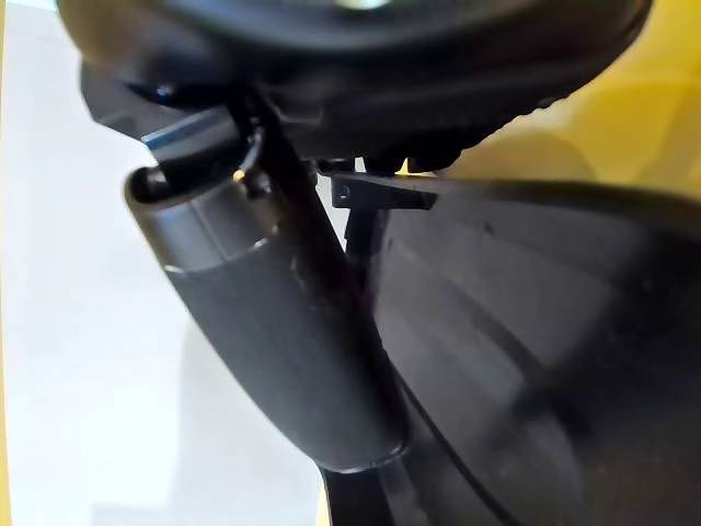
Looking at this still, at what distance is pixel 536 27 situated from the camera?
43 mm

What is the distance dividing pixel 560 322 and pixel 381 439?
0.209 ft

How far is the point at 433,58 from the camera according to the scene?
1.83 inches

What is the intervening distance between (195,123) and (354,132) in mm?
30

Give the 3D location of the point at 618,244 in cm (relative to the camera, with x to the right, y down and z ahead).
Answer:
(7.0, -0.7, 8.4)

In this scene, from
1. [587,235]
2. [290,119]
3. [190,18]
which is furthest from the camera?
[587,235]

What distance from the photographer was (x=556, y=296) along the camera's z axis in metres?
0.10

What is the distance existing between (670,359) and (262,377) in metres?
0.09

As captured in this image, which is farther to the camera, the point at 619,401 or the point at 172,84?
the point at 619,401

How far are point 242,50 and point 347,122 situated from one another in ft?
0.08

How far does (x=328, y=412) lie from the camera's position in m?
0.07

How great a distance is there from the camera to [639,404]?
0.08 metres

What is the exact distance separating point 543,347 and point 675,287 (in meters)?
0.04

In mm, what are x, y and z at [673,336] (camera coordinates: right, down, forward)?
(72, 14, 71)

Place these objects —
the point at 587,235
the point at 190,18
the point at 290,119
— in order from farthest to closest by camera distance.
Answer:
the point at 587,235, the point at 290,119, the point at 190,18

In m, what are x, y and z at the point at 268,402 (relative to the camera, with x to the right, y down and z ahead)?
(-0.018, 0.029, 0.073)

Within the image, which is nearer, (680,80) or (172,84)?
(172,84)

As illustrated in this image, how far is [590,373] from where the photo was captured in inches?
3.51

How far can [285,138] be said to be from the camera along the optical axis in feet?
0.20

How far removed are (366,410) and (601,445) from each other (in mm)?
67

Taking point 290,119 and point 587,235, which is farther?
point 587,235

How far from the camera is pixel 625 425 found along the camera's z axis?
0.267 feet

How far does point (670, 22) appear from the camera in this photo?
8.6cm
